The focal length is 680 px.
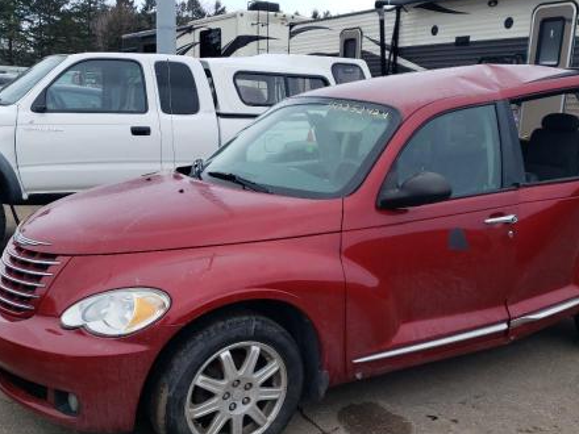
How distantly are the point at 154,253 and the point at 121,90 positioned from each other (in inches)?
165

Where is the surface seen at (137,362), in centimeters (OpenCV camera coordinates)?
(-62, 59, 278)

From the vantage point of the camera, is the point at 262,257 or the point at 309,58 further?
the point at 309,58

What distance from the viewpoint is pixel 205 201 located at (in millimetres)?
3322

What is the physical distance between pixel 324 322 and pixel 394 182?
81cm

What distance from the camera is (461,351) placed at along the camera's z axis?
368 cm

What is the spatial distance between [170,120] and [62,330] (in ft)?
14.0

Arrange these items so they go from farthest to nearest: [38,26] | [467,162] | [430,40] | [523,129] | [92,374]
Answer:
[38,26]
[430,40]
[523,129]
[467,162]
[92,374]

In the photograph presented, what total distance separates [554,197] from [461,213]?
74cm

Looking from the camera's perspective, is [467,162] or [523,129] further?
[523,129]

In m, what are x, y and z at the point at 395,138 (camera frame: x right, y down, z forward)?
(0.54, -0.40, 3.49)

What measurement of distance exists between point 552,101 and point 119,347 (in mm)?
3595

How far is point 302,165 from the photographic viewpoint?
369 cm

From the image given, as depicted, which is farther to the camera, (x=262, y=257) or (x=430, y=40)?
(x=430, y=40)

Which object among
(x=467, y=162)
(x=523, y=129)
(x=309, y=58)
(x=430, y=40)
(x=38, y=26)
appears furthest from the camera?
(x=38, y=26)

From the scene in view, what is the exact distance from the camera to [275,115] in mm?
4310

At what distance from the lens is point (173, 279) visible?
2.86 m

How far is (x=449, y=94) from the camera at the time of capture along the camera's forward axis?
3.75 m

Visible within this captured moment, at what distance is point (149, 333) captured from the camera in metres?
2.77

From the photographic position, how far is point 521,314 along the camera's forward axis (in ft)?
12.7

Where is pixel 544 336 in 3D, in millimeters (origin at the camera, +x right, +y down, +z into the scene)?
(1859, 867, 4830)

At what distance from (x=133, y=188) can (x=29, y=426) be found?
1308 mm

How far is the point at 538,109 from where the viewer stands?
16.0ft
